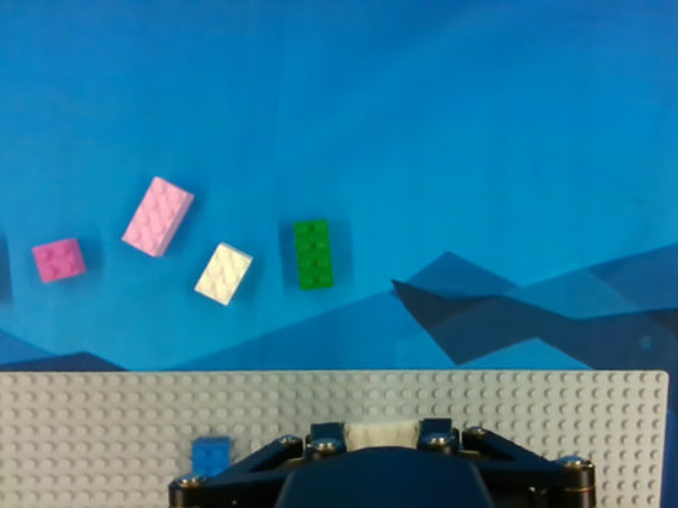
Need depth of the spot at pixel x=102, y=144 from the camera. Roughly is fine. Roughly 12 in from the viewpoint.
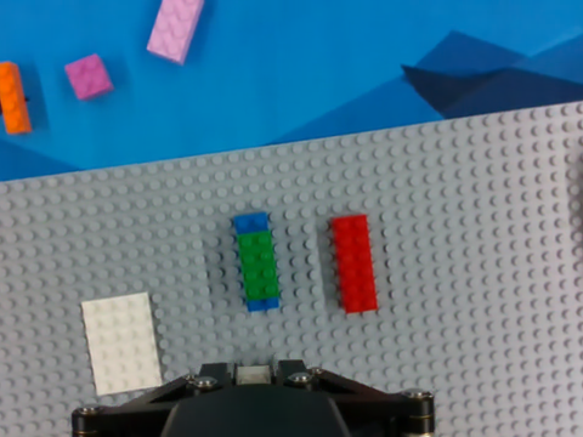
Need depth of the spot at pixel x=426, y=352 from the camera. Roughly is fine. Roughly 11 in from the viewpoint.
